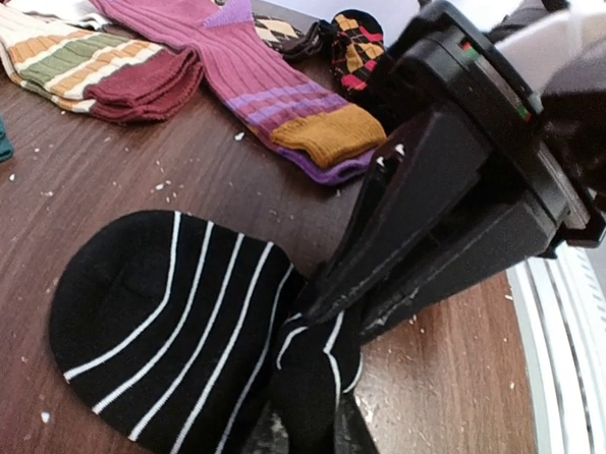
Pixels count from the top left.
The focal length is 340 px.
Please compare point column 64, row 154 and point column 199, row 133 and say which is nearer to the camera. Point column 64, row 154
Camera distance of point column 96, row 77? 16.8 centimeters
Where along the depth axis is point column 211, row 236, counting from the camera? 12.8 centimeters
